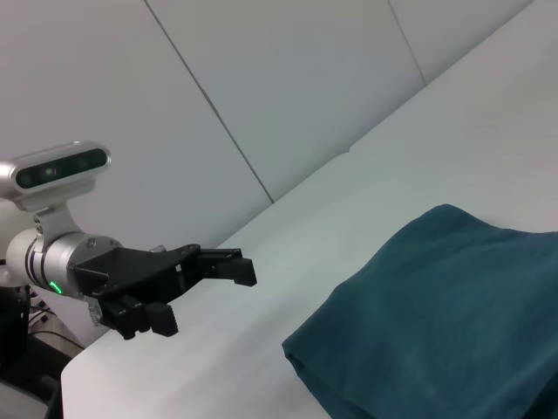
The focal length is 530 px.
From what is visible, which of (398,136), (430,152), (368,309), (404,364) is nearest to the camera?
(404,364)

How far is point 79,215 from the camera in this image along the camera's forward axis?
0.840 meters

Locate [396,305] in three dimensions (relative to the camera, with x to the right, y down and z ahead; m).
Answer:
(0.105, 0.088, 0.497)

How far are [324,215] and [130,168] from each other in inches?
12.80

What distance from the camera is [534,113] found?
675mm

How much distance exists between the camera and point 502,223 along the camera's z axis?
522mm

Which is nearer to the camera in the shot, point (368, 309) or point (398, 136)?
point (368, 309)

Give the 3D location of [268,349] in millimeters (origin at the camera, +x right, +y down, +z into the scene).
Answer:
(-16, 148, 566)

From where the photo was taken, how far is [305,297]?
614mm

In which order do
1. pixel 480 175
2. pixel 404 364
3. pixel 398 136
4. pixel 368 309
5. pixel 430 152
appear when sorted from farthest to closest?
pixel 398 136 → pixel 430 152 → pixel 480 175 → pixel 368 309 → pixel 404 364

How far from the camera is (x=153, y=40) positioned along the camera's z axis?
827 mm

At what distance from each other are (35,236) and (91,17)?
0.429 metres

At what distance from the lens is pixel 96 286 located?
42.7cm

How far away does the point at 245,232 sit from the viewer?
0.901 m

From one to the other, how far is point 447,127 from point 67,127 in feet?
1.878

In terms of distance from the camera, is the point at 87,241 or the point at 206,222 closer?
the point at 87,241

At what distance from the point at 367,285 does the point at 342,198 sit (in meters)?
0.266

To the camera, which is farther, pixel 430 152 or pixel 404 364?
pixel 430 152

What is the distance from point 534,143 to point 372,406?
379 mm

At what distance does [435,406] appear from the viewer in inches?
14.94

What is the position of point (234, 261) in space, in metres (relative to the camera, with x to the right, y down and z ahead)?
(-0.040, 0.041, 0.428)

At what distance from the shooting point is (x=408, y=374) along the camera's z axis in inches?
16.44

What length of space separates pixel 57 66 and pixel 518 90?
669 millimetres
